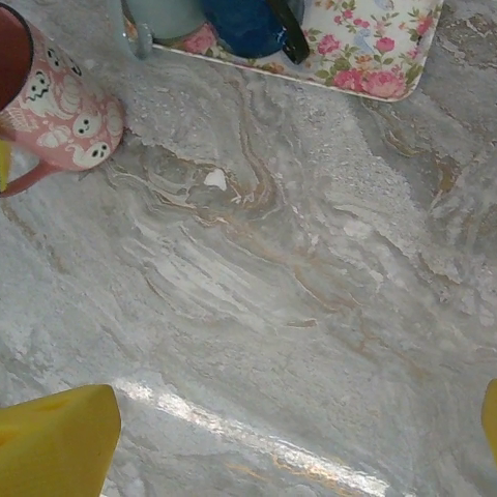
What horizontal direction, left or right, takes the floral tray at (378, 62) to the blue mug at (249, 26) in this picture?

left

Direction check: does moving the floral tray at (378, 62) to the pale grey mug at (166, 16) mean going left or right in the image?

left

